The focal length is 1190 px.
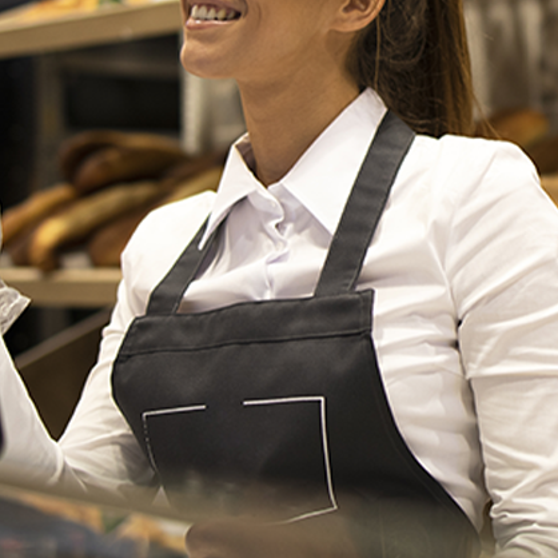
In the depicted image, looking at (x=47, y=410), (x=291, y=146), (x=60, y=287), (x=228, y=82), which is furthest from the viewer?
(x=228, y=82)

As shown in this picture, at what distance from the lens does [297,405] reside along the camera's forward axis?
98cm

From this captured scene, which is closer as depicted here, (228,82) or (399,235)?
(399,235)

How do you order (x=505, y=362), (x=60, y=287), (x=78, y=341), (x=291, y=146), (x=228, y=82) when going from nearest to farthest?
(x=505, y=362) < (x=291, y=146) < (x=78, y=341) < (x=60, y=287) < (x=228, y=82)

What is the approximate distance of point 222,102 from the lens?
112 inches

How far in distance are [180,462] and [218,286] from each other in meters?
0.15

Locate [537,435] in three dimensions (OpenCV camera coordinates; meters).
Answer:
(0.20, 0.12, 0.93)

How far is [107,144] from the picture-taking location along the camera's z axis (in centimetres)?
259

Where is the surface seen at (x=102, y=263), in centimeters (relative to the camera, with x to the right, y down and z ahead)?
(-33, -3, 224)

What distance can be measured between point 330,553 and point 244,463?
556 mm

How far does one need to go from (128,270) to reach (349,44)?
0.30m

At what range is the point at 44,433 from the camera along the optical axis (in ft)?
3.29

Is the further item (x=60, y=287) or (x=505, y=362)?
(x=60, y=287)

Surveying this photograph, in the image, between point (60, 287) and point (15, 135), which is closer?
point (60, 287)

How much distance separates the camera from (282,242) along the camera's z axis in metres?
1.07

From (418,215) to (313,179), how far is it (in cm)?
11

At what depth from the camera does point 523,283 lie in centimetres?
94

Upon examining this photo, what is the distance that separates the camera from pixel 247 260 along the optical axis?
1086 mm

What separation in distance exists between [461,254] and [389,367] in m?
0.11

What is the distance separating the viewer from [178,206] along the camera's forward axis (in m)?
1.19

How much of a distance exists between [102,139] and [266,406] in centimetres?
171

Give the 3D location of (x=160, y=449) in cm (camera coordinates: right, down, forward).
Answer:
(-10, 14, 105)

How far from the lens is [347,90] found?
1134mm
